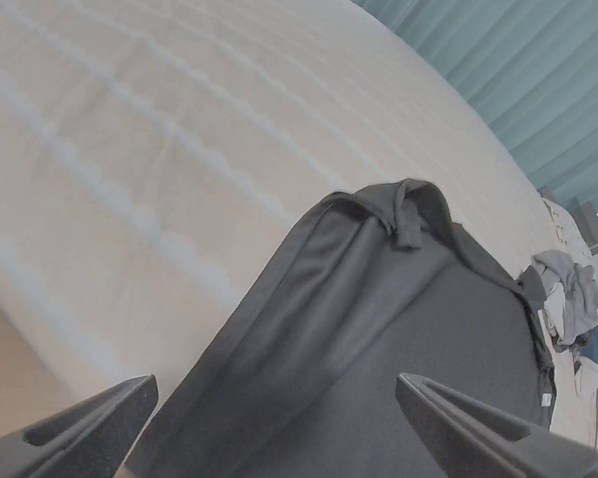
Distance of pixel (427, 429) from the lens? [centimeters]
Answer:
~7 centimetres
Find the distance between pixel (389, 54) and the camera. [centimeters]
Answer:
~66 centimetres
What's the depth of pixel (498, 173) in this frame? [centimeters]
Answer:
~67 centimetres
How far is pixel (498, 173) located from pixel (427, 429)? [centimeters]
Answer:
~86 centimetres
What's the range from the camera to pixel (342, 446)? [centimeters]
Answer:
~14 centimetres
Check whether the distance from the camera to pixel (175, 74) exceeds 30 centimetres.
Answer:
No
